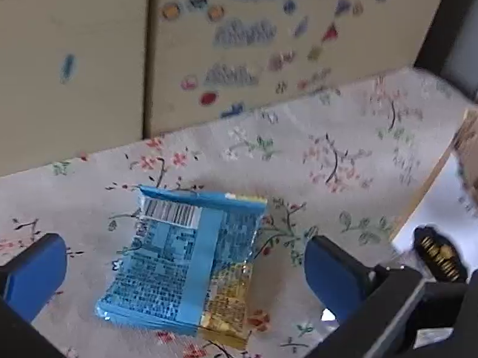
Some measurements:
Query: Could you estimate how far the blue packet near <186, 265> is from the camera?
Result: I'd say 20.1 cm.
Query: For a two-finger grasp, how wide is the blue packet near <186, 265>?
Result: About 6.1 cm across.
